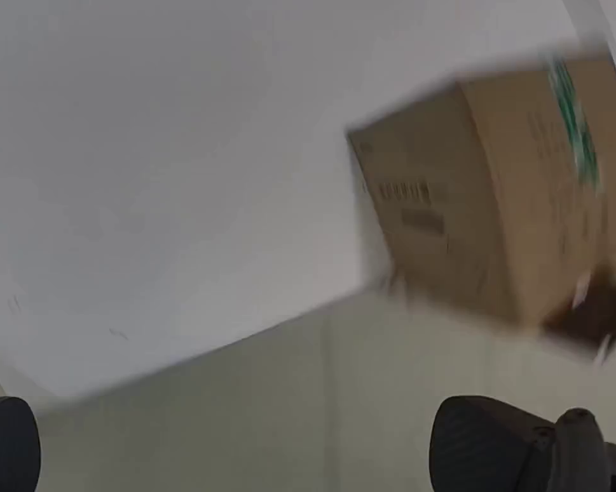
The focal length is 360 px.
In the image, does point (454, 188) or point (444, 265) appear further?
point (444, 265)

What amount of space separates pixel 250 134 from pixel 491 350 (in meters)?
0.86

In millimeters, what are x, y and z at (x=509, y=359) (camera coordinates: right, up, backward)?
(370, -199, -579)

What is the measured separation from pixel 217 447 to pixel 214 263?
0.59m

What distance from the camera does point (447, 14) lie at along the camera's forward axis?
112.7cm

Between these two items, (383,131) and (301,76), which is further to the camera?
(301,76)

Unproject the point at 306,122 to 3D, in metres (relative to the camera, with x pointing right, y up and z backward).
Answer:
(0.003, 0.382, -1.088)

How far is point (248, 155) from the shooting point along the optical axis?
1.06 m

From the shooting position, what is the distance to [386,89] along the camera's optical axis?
1125mm

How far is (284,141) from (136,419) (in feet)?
2.97

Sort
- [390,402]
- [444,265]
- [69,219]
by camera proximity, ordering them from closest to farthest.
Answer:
[390,402] → [444,265] → [69,219]

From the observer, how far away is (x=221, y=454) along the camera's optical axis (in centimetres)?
59.0

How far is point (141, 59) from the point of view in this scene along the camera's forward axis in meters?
0.95

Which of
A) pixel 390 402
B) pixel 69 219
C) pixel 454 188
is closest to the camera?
pixel 390 402

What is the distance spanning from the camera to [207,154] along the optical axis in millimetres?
1037

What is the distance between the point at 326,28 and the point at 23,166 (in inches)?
43.68

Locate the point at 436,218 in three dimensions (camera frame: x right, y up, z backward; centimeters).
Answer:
(30.2, 6.1, -81.8)

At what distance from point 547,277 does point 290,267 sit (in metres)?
0.74

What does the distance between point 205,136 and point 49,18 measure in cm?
73.3

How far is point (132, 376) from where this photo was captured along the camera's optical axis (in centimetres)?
106.7

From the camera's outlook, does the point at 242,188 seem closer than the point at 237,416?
No

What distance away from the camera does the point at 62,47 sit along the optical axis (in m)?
0.88

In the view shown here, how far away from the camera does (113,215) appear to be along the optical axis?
99.7cm
